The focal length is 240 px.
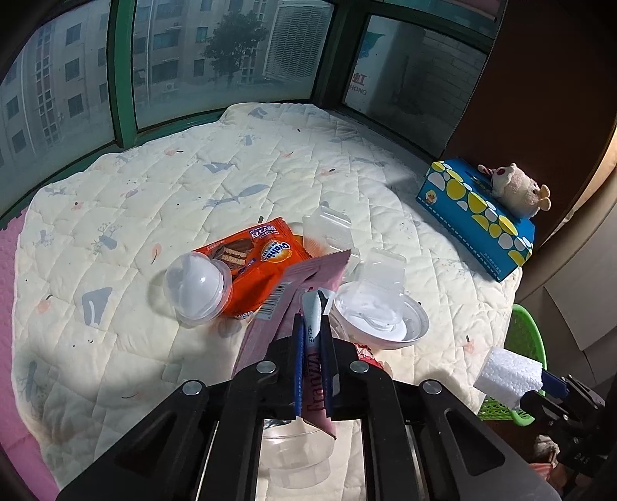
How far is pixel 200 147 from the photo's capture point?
0.382 meters

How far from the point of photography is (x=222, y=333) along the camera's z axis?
19.8 centimetres

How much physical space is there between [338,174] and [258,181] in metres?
0.141

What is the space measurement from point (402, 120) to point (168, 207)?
98.2cm

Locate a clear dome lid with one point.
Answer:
(196, 285)

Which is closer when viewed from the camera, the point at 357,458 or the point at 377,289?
the point at 357,458

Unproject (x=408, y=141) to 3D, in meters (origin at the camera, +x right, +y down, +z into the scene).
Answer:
(0.299, -0.360, 0.595)

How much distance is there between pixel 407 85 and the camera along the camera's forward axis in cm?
76.6

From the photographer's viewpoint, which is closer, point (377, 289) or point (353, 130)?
point (377, 289)

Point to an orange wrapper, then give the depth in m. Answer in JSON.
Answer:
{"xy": [251, 258], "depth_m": 0.227}

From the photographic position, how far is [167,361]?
0.555ft

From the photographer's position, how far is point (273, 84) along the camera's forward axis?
54.0cm

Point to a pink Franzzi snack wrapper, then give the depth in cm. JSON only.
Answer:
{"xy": [308, 292], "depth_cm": 12.5}

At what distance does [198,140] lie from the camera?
397 mm

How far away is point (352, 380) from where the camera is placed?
7.4 cm

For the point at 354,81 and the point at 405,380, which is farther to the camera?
the point at 354,81

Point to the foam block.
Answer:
(508, 372)

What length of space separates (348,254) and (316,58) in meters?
0.742

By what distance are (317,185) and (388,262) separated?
165 mm

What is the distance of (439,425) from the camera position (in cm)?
4.7

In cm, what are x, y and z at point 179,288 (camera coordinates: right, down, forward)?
(-11.3, 2.3, 18.7)
